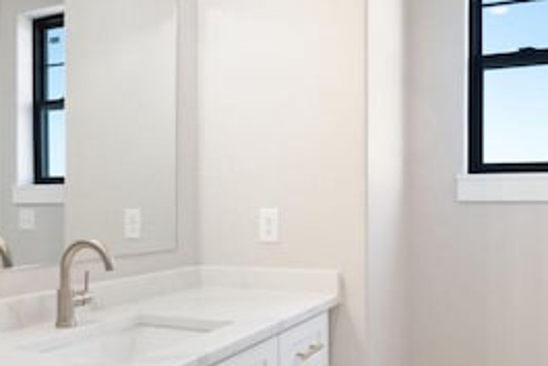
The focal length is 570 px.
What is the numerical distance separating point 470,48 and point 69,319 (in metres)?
1.94

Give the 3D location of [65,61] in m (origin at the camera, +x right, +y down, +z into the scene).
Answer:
(-0.57, -0.33, 1.57)

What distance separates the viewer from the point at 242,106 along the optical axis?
2084 millimetres

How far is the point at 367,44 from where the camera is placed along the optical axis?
74.5 inches

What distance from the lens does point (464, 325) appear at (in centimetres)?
232

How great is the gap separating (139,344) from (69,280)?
0.28 m

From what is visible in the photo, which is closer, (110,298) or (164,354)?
(164,354)

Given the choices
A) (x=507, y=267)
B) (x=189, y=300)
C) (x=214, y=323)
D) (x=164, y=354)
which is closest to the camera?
(x=164, y=354)

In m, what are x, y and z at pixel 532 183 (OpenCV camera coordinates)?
(1.02, 0.00, 2.22)

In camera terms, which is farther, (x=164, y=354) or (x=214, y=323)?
(x=214, y=323)

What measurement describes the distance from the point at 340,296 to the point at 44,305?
0.92 meters

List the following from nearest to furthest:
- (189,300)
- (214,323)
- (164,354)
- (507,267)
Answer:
(164,354), (214,323), (189,300), (507,267)

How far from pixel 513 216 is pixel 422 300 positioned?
20.1 inches

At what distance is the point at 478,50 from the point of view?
2.44 m

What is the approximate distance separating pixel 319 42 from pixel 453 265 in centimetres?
109

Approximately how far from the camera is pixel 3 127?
55.6 inches

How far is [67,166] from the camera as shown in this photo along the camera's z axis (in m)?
1.58

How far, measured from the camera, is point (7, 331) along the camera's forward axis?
1347 millimetres

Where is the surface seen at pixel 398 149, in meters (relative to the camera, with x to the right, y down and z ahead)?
(0.50, -0.13, 2.28)

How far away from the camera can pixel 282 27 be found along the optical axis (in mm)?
2026

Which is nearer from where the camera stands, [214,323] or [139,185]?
[214,323]

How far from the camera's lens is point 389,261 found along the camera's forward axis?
7.01 ft

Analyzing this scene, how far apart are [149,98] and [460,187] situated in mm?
1283
